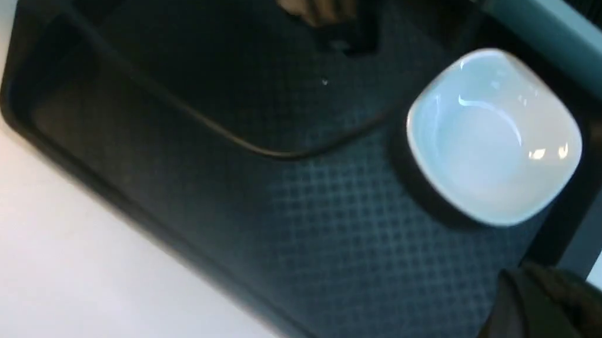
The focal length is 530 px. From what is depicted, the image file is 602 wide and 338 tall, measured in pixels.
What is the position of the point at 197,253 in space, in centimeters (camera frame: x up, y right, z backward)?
(-5.9, -7.2, -37.6)

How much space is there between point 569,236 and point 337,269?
0.588 ft

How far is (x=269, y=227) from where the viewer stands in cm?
38.6

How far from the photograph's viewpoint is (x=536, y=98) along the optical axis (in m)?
0.42

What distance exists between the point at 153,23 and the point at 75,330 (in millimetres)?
222

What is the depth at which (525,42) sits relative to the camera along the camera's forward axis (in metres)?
0.44

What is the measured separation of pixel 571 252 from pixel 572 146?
0.08 metres

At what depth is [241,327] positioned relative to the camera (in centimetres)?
36.8

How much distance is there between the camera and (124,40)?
0.40 metres

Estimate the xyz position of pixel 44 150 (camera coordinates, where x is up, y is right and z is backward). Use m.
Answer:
(0.013, -0.173, -0.376)

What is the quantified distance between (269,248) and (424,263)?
116mm

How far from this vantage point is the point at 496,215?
40.1 cm

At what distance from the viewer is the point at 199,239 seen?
37.8cm

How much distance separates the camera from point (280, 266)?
38.0 cm

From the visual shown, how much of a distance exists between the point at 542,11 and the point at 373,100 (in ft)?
0.47

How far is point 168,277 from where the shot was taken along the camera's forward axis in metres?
0.37

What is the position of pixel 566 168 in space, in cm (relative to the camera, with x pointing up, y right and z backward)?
(0.0, 20.8, -40.7)

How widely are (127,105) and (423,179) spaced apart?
22.6 centimetres
